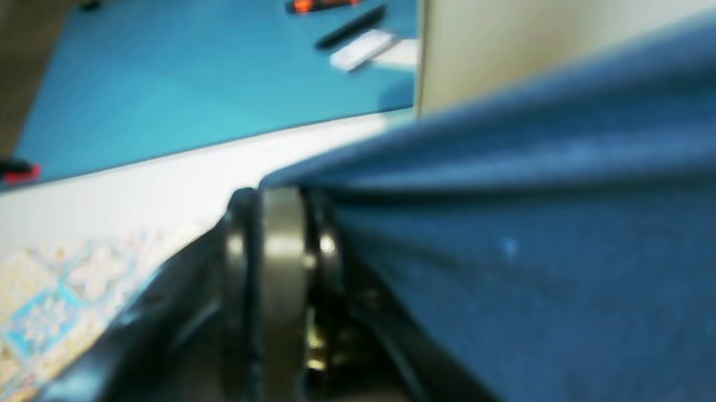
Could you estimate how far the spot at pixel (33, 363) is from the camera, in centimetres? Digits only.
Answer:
50.2
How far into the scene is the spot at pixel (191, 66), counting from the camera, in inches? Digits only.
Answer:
35.8
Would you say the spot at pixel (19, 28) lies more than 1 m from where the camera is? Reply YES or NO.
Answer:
YES
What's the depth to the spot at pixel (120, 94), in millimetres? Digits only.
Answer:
862
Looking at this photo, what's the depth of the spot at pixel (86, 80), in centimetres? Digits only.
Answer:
90.4
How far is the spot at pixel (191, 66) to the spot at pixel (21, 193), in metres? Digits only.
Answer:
0.365
